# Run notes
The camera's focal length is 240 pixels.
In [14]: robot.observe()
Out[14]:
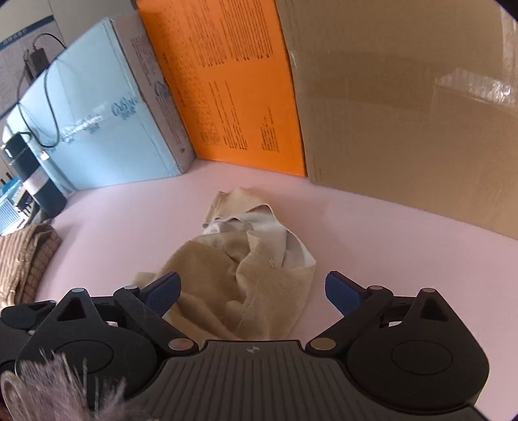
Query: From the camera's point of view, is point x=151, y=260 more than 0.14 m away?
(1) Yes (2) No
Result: (1) Yes
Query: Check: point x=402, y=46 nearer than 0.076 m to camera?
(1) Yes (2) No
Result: (2) No
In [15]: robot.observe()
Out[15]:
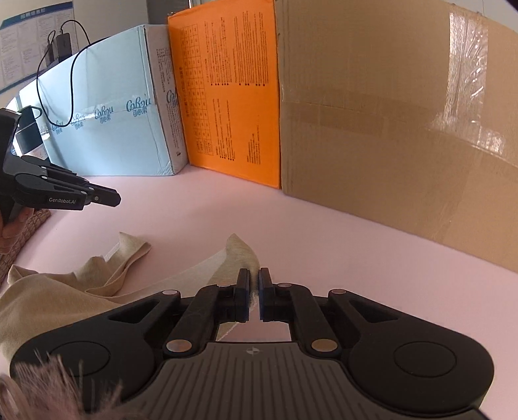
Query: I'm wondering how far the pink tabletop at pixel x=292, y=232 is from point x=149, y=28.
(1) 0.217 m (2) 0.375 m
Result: (2) 0.375 m
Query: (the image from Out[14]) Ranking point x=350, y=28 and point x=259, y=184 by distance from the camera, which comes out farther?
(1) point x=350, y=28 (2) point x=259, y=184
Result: (2) point x=259, y=184
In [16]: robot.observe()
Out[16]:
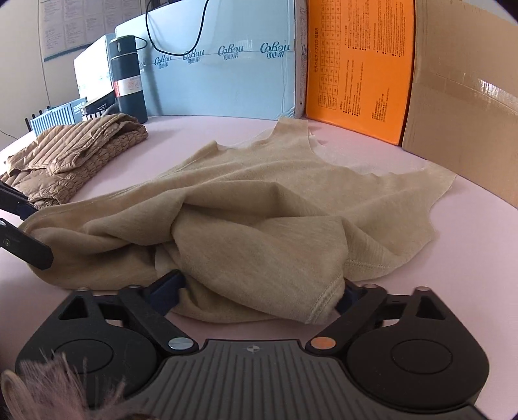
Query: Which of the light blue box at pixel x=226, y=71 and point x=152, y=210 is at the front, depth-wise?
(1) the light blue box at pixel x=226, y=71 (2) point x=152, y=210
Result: (2) point x=152, y=210
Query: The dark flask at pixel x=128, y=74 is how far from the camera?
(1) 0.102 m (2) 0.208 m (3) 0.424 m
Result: (3) 0.424 m
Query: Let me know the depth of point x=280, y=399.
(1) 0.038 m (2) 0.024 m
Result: (1) 0.038 m
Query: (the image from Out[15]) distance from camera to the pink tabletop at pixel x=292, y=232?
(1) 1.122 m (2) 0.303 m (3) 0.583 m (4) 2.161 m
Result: (2) 0.303 m
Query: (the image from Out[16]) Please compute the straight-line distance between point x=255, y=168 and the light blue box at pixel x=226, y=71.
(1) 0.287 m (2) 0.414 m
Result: (1) 0.287 m
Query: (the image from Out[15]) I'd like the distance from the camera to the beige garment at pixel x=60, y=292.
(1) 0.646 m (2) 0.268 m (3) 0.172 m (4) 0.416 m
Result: (3) 0.172 m
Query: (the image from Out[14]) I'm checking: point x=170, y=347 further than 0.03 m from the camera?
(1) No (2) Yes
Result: (2) Yes
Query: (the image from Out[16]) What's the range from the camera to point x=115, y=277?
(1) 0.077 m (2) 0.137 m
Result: (2) 0.137 m
